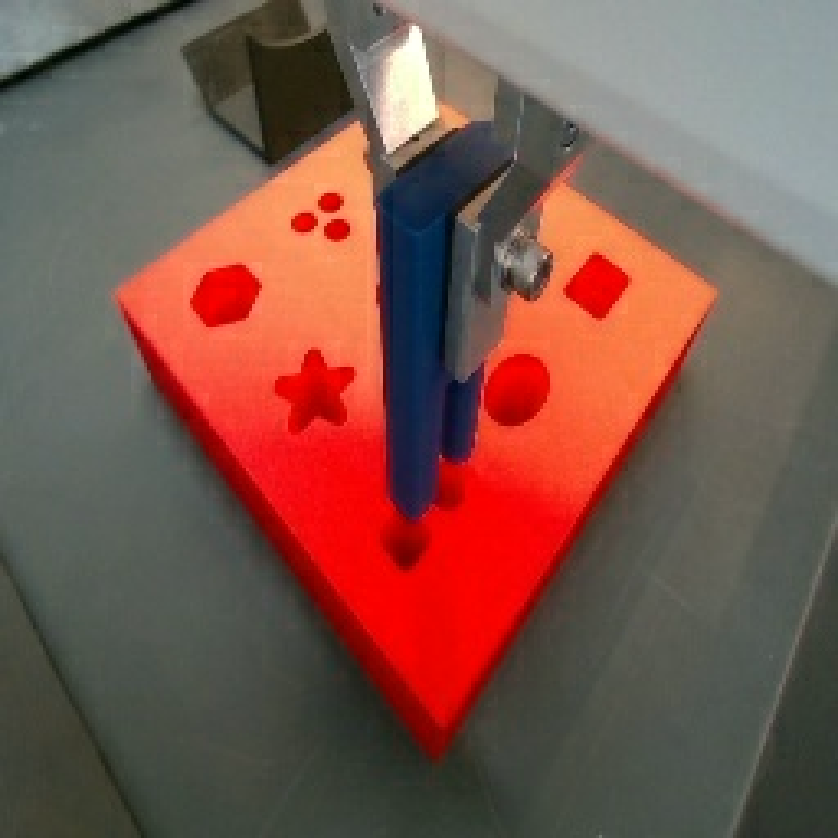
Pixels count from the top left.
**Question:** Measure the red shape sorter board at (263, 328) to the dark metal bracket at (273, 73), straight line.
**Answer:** Around 19.2 cm

